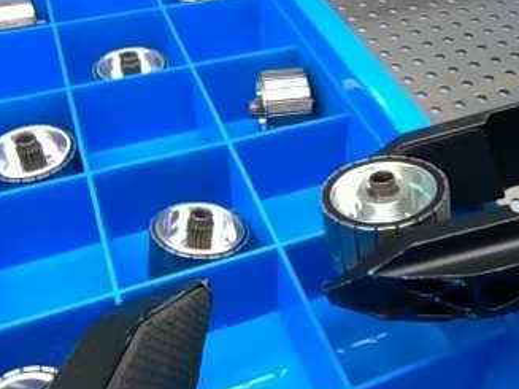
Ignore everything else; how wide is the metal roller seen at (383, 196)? 0.034 m
